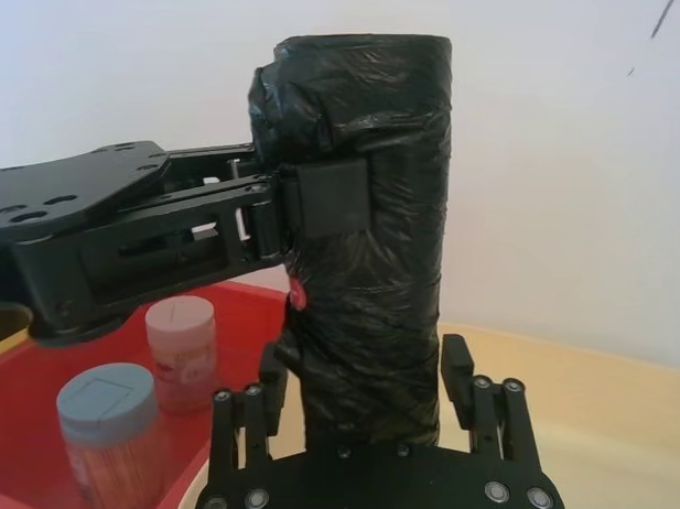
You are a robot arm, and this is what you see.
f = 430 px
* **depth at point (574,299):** 37.3 centimeters
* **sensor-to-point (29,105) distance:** 49.8 centimeters
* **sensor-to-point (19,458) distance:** 30.0 centimeters
